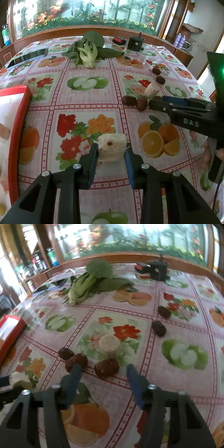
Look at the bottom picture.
(1) i need the depth for the dark red date located at column 106, row 367
In centimeters, please. Answer in JSON.
Solution: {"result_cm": 11.6}
(2) Estimate the distance from the camera to the point at column 140, row 402. In centimeters, please. Answer in JSON.
Solution: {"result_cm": 6.8}
(3) What depth does the camera see the point at column 28, row 376 at? In centimeters, please. Answer in JSON.
Solution: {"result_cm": 13.1}
(4) More than 20 centimeters between the camera and the point at column 172, row 346? Answer in JSON.
Solution: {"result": false}
(5) What is the depth value of the point at column 32, row 378? In centimeters, please. Answer in JSON.
Solution: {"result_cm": 12.8}
(6) Does the gap between the lens and the point at column 52, row 340 exceed 30 centimeters? Answer in JSON.
Solution: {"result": false}
